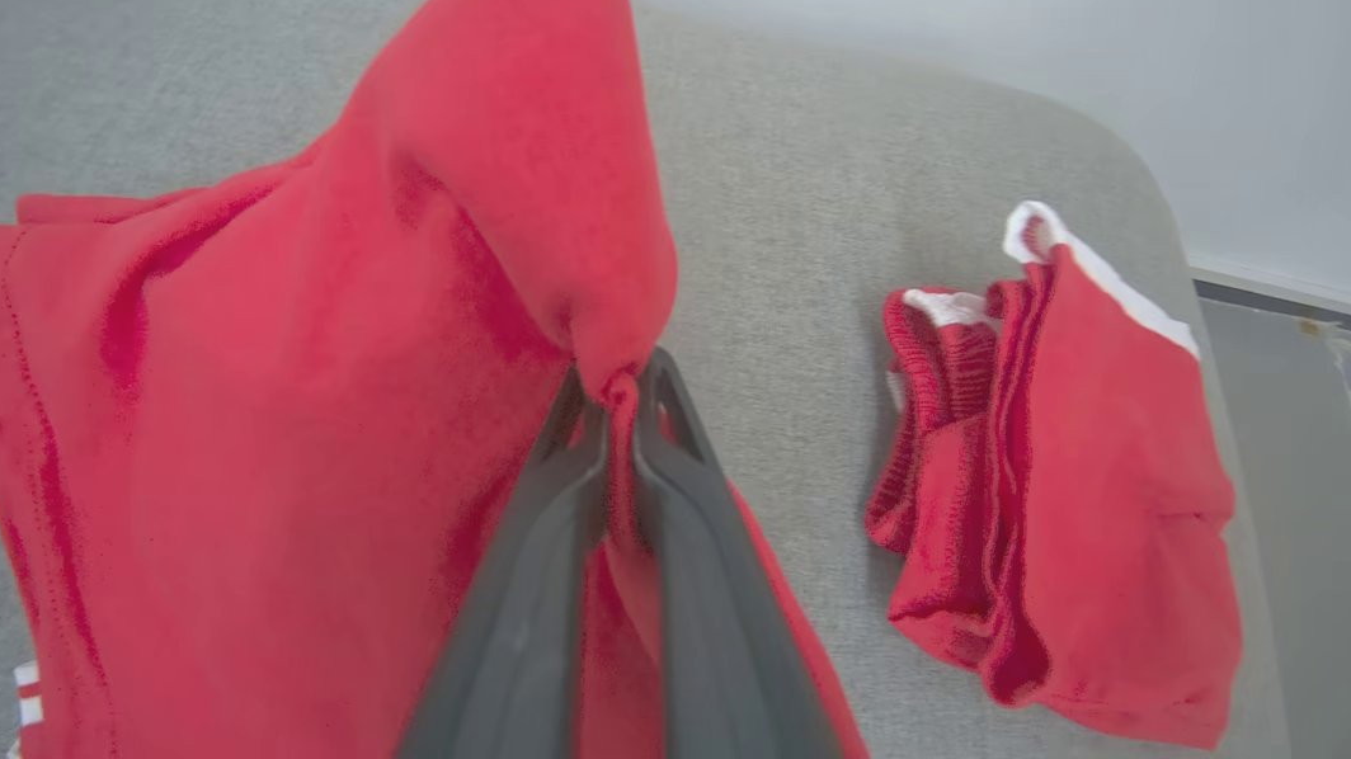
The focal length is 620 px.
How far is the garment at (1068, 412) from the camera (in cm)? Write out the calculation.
Actual size ~ 15.0 cm
Opposite edges: (1042, 703), (1084, 243)
Apparent size = sqrt((1084 - 1042)**2 + (703 - 243)**2) = 462 px
Distance = focal length * actual size / apparent size = 620 * 15.0 / 462 = 20.1 cm
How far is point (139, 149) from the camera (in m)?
0.216
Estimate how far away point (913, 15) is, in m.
0.430
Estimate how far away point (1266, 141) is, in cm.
49.8
